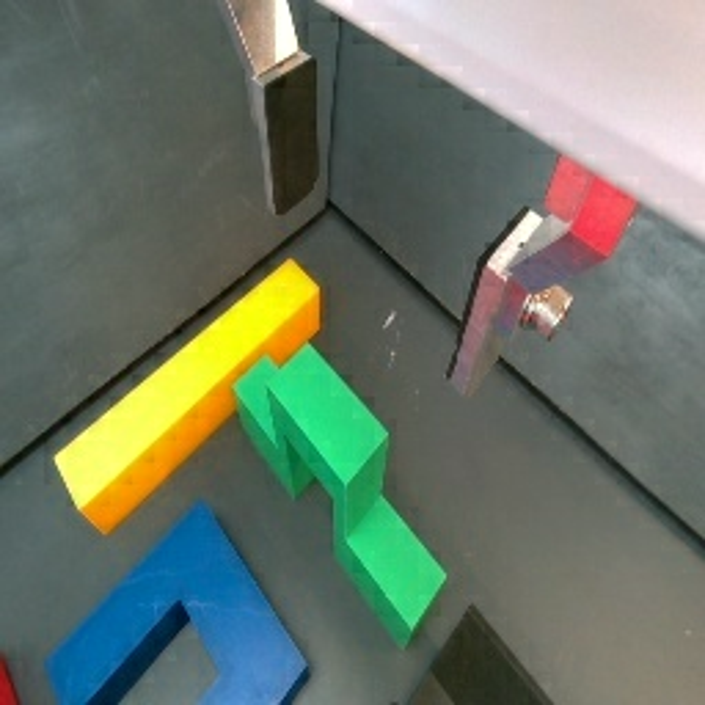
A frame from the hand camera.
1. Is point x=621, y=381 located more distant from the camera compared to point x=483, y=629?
yes
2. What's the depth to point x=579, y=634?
about 26.2 cm
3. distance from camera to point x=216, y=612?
about 23.9 cm
